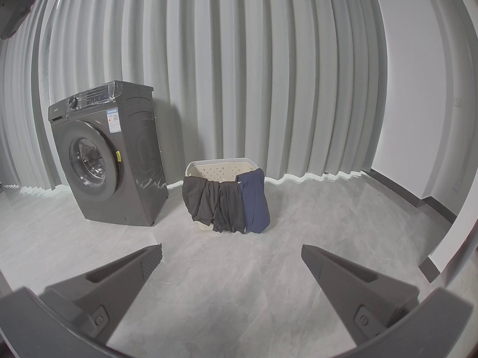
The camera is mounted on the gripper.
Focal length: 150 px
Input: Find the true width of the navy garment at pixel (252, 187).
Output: Approx. 11.4 cm.
